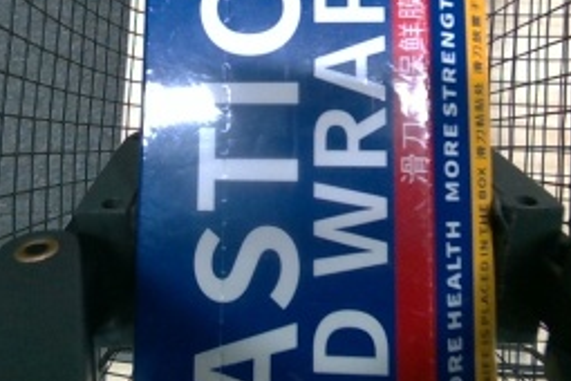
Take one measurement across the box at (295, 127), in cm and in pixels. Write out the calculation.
Actual size ~ 4.1 cm
Opposite edges: (144, 127), (487, 127)
Apparent size = 487 - 144 = 343 px
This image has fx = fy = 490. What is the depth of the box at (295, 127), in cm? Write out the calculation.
Depth = focal length * actual size / apparent size = 490 * 4.1 / 343 = 5.9 cm
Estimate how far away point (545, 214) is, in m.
0.07
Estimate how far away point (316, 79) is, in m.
0.06
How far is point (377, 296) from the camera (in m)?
0.06
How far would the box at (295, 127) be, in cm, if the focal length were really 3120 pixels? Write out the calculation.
Depth = focal length * actual size / apparent size = 3120 * 4.1 / 343 = 37.3 cm
